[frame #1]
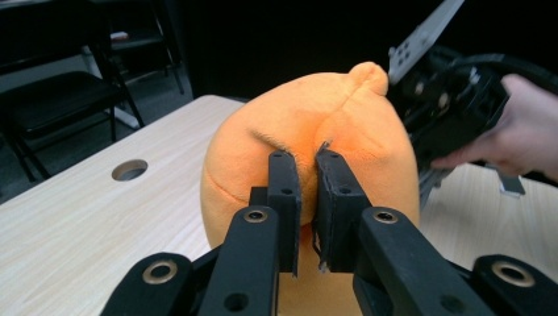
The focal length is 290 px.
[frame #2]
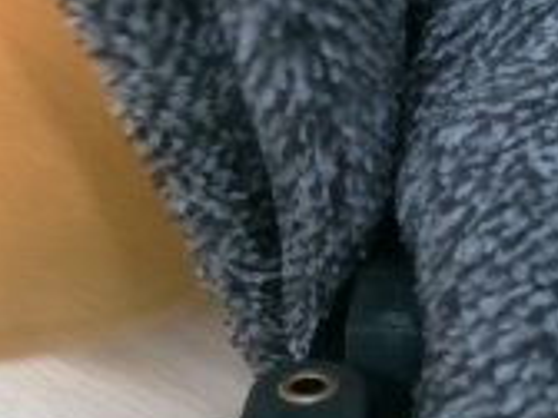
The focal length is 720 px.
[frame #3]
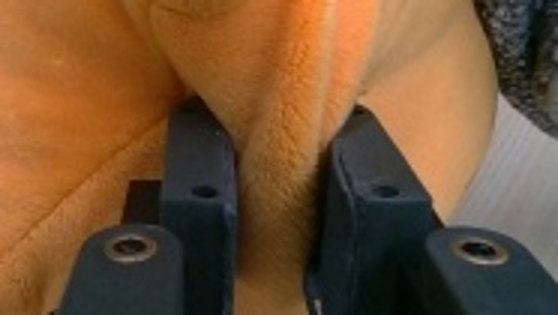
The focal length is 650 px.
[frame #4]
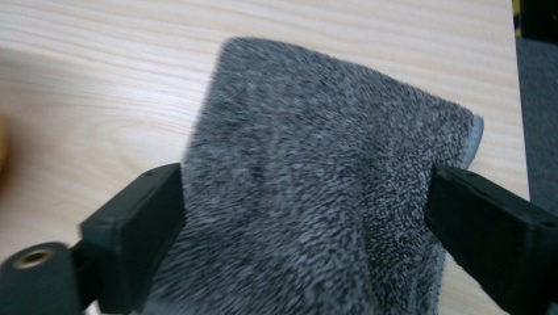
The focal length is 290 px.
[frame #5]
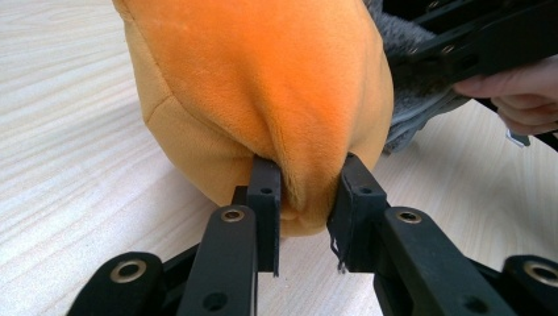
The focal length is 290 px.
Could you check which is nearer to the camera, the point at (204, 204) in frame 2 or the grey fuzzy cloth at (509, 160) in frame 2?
the grey fuzzy cloth at (509, 160) in frame 2
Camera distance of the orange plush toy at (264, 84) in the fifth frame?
3.2in
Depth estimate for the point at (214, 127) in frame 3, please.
3.7in
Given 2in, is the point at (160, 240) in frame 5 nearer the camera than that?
no
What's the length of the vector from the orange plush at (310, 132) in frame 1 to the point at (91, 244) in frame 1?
12.0in
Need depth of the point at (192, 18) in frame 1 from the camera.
42.5in
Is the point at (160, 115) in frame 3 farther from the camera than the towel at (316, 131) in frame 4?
no
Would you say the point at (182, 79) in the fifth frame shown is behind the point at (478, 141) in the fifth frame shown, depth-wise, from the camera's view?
no
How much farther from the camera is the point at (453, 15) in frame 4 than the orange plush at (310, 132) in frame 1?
2.9in
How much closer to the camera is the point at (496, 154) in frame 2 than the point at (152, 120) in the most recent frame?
0.9in
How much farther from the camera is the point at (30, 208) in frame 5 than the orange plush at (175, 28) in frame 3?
2.1in
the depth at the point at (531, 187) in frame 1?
13.9in
